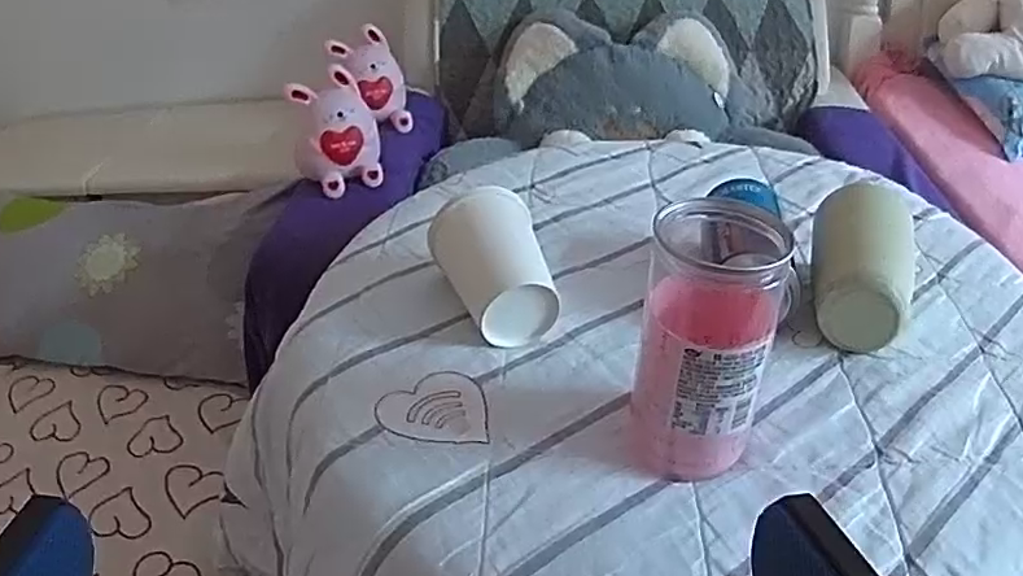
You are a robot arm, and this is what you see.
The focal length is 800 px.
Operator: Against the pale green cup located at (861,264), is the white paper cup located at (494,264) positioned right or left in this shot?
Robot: left
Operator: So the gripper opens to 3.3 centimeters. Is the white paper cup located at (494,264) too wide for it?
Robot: yes
